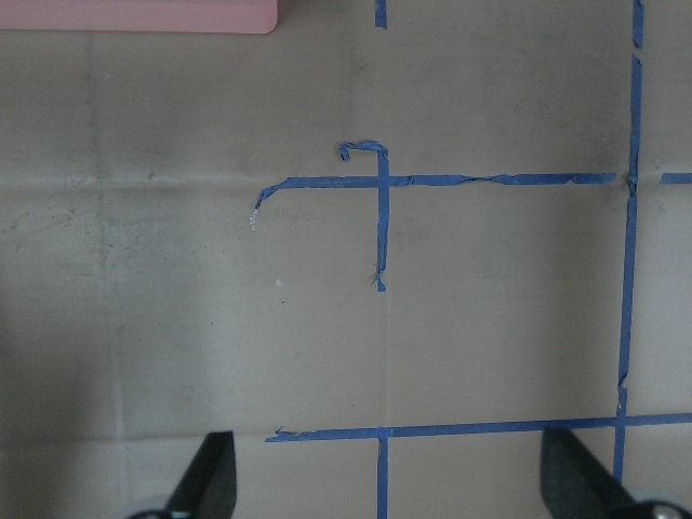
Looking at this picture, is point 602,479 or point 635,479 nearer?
point 602,479

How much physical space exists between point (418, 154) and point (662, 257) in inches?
10.20

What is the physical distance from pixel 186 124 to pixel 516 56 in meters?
0.302

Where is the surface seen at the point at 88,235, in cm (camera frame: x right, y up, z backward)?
(-23.3, 2.2, -45.1)

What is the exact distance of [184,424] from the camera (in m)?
0.478

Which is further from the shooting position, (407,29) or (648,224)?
(648,224)

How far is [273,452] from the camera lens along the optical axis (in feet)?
1.595

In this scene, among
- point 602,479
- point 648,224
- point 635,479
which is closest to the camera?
point 602,479

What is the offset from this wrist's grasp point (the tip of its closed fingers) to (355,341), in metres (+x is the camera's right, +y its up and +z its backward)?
(-0.005, -0.020, -0.318)

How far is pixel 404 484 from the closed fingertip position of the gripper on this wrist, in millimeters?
380

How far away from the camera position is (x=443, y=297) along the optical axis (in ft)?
1.568

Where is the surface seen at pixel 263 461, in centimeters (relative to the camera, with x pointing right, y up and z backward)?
(-8.2, -19.5, -48.7)

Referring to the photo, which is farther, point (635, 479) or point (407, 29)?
point (635, 479)

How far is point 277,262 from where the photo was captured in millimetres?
464

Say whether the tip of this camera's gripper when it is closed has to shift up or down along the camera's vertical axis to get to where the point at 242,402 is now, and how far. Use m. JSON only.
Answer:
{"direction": "down", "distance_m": 0.079}

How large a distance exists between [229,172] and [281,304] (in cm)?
12.9

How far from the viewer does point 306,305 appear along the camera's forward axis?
0.471m

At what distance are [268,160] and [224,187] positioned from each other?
47mm

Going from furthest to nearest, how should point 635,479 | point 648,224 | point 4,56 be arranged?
point 635,479
point 648,224
point 4,56

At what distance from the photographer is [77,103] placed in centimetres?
43.6

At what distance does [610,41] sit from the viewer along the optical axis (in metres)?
0.458

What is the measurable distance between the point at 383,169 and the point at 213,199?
15.6 centimetres

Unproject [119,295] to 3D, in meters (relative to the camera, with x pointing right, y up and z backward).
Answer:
(-0.209, -0.033, -0.459)

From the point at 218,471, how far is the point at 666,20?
53.9 centimetres

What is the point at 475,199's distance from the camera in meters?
0.468

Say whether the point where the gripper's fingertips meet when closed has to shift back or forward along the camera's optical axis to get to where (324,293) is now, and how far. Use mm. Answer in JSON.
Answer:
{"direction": "forward", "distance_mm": 310}

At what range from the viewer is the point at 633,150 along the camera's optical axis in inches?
18.58
